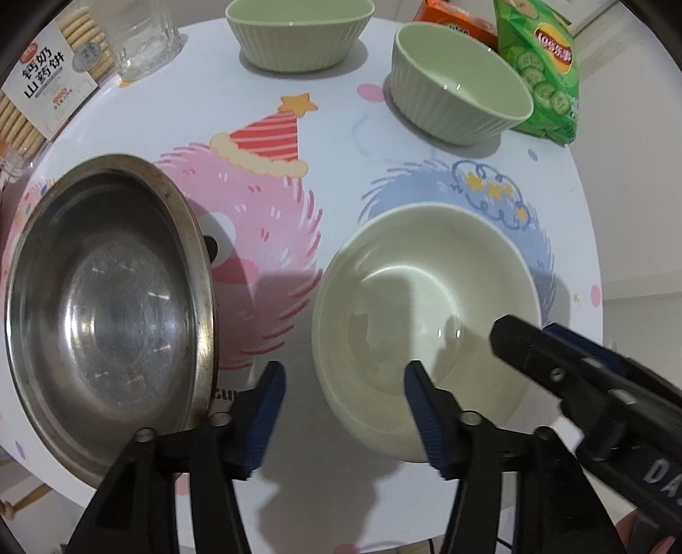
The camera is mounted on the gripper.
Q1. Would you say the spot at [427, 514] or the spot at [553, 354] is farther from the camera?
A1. the spot at [427, 514]

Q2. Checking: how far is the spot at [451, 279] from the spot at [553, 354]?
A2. 0.087 metres

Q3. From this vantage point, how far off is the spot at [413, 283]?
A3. 0.159 metres

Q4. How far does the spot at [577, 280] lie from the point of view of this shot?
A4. 0.194 metres

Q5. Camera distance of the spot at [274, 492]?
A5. 0.132 metres

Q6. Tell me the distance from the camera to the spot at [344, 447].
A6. 0.144 metres

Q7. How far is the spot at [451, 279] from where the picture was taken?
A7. 0.153 metres

